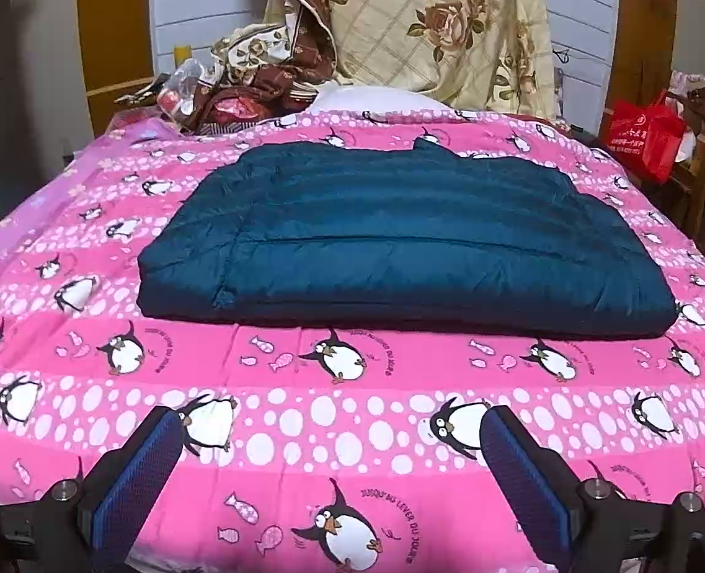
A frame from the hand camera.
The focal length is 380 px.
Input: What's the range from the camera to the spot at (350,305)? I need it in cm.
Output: 31.1 centimeters.
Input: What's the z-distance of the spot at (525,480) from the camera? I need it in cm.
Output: 8.0 centimeters.
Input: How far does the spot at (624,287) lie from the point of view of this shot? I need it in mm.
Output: 311 millimeters.
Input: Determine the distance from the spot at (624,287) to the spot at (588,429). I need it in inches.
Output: 6.1 inches.
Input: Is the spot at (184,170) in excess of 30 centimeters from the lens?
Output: Yep.
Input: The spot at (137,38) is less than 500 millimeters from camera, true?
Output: Nope.
